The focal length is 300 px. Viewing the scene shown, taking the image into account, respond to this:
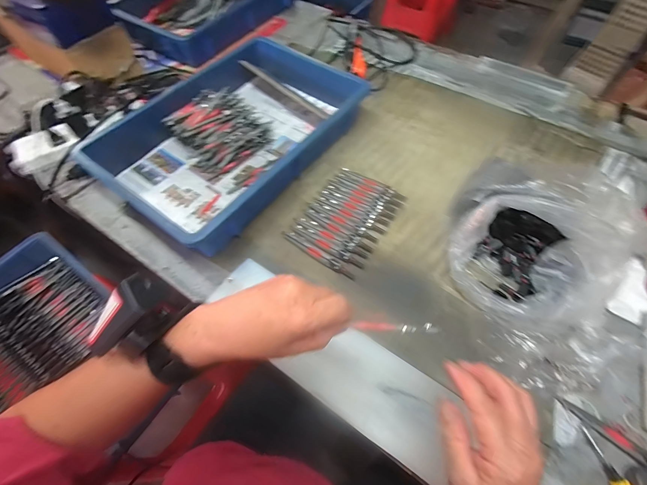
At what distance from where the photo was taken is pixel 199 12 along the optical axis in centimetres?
80.4

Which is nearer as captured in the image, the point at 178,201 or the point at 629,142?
the point at 178,201

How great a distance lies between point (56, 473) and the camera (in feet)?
0.692

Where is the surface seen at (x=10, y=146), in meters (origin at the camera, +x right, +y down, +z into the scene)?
(-0.557, -0.171, 0.527)

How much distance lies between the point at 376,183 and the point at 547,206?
24.1cm

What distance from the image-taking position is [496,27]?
1.983 meters

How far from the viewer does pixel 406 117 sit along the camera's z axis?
2.001 ft

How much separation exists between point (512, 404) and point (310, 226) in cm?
32.8

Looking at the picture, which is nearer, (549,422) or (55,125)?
(549,422)

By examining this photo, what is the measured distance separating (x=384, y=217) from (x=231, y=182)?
265 mm

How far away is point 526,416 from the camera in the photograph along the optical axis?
0.223 meters

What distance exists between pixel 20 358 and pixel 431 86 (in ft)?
3.125

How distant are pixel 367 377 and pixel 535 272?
276 mm

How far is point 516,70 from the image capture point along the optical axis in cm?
67.2

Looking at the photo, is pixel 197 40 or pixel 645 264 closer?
pixel 645 264

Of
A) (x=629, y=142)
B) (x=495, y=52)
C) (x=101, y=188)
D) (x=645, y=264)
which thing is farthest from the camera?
(x=495, y=52)

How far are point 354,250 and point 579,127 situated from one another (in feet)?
1.771

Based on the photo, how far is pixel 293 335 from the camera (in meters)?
0.220

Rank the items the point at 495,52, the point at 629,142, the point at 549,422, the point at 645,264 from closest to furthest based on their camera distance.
the point at 549,422
the point at 645,264
the point at 629,142
the point at 495,52

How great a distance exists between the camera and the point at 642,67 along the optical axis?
1.329 metres

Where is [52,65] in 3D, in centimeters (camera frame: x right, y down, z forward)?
(-64.5, -42.2, 70.6)

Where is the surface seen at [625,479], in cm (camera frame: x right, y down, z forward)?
(30.9, 24.2, 30.2)

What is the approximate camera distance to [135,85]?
2.030 feet
